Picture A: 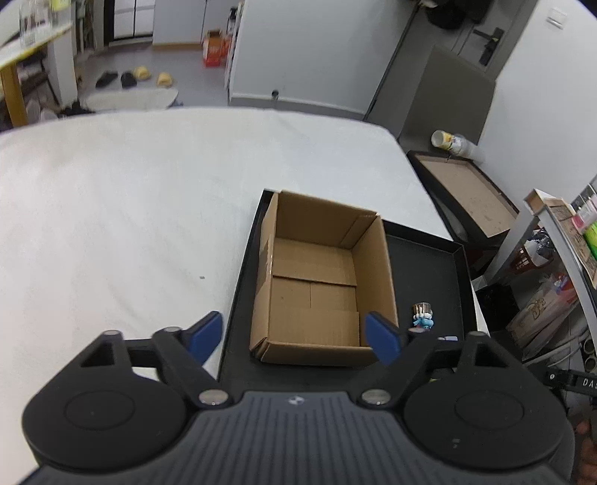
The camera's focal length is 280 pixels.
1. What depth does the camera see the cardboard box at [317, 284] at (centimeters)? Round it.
40
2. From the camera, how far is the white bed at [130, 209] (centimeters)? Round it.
41
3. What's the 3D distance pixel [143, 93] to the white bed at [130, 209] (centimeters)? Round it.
150
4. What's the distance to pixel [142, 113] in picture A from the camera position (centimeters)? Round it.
56
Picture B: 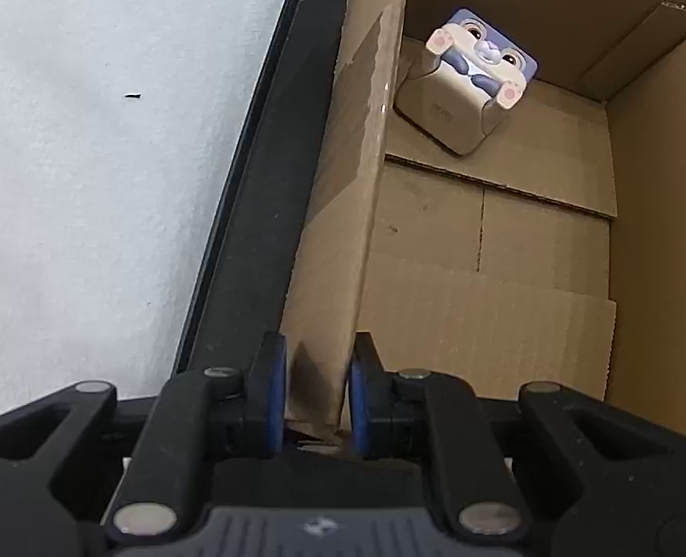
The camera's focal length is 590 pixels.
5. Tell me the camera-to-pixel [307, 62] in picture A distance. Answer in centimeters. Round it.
137
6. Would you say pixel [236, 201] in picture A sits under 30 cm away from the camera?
No.
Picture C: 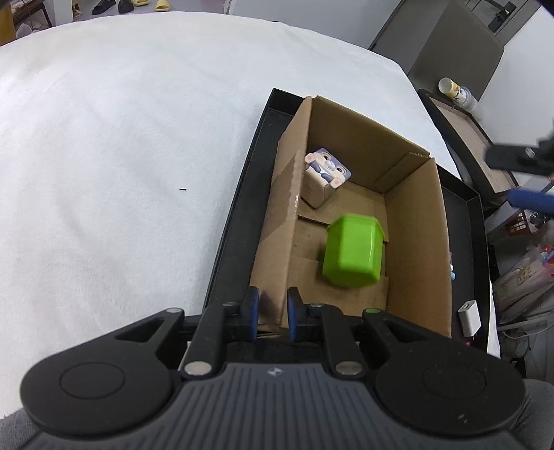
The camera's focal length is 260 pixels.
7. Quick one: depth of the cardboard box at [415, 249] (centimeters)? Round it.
23
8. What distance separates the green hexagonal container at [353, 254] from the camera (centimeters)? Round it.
20
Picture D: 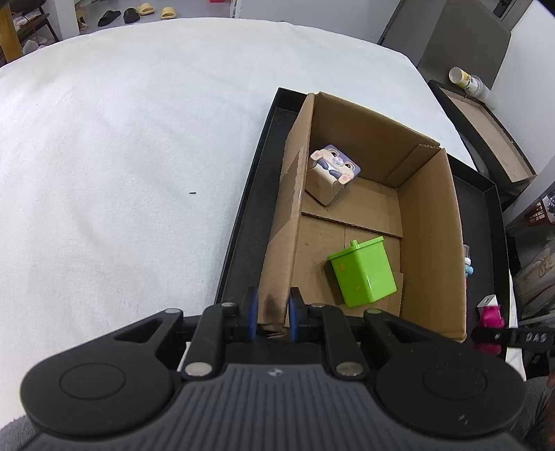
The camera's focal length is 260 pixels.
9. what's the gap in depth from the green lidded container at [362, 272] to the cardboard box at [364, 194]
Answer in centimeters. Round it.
9
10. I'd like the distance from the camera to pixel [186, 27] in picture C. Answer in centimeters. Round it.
37
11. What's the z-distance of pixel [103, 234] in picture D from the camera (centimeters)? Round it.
21
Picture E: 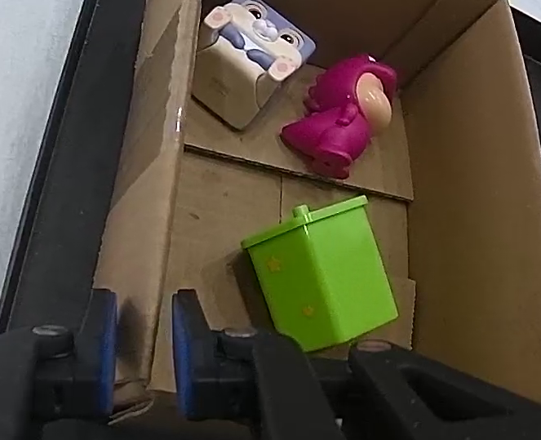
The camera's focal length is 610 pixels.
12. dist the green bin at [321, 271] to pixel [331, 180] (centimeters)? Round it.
8
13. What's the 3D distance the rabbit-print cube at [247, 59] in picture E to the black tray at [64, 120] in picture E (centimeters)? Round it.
8
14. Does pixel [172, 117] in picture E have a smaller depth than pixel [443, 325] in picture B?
Yes.
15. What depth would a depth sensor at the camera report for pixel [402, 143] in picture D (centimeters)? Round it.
23
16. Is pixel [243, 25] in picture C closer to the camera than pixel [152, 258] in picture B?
No.
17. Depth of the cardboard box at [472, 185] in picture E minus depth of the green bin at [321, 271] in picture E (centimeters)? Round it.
5
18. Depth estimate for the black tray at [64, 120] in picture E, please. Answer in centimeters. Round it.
25
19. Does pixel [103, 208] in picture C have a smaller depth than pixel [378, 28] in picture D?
Yes.
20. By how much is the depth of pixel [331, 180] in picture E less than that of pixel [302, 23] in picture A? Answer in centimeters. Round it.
86
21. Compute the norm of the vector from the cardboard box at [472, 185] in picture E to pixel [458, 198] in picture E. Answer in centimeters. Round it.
1
